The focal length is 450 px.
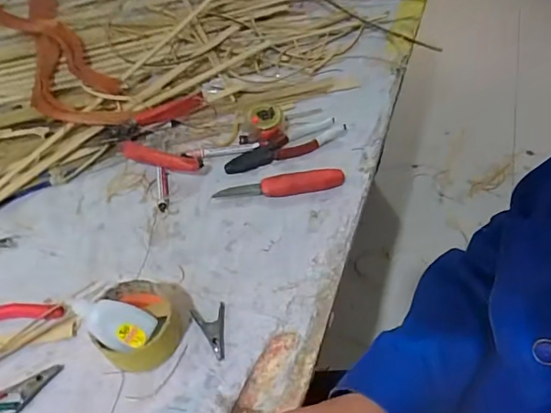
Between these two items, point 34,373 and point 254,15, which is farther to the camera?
point 254,15

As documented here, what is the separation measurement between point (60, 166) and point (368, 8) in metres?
0.648

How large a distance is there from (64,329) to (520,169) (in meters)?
1.766

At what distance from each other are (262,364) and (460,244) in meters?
1.311

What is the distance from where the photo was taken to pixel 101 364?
1.454 ft

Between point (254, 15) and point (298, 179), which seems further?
point (254, 15)

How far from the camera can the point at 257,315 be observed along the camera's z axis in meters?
0.480

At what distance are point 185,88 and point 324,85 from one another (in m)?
0.225

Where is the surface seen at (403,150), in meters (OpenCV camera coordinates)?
(0.511, -0.223, 1.825)

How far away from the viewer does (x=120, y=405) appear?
0.415 m

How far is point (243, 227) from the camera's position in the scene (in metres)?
0.559

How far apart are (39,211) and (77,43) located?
0.402 meters

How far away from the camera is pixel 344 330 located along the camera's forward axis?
137.0 centimetres

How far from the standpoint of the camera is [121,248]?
543 millimetres

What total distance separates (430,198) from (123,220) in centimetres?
132.0

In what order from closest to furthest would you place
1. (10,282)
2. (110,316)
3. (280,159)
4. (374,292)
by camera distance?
(110,316), (10,282), (280,159), (374,292)

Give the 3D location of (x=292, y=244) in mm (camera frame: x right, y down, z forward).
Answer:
(21, 46, 545)

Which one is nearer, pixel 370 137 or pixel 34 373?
pixel 34 373

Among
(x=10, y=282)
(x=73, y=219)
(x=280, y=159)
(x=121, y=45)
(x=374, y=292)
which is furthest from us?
(x=374, y=292)

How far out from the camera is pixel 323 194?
59.5cm

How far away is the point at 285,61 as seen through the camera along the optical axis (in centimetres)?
79.8

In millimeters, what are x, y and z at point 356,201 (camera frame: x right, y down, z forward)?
(106, -6, 592)

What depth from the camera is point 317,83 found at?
2.472ft
